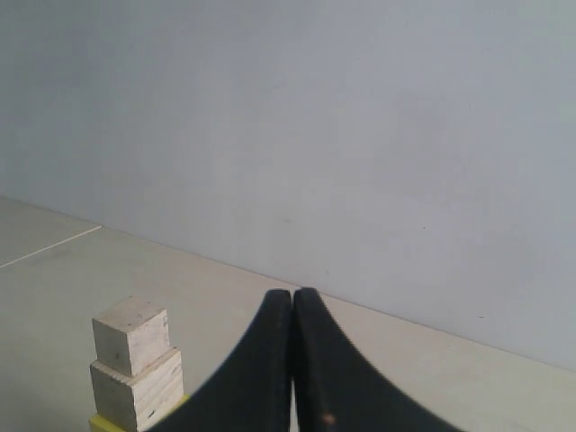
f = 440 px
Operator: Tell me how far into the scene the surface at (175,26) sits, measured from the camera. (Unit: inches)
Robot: 31.6 in
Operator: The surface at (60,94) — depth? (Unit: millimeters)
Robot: 1030 mm
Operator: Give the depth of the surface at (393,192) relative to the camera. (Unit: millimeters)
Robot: 684 mm
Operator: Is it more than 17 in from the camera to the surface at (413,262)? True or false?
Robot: True
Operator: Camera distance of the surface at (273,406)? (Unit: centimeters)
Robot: 6.6 cm
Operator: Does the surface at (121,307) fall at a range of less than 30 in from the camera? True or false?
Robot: True
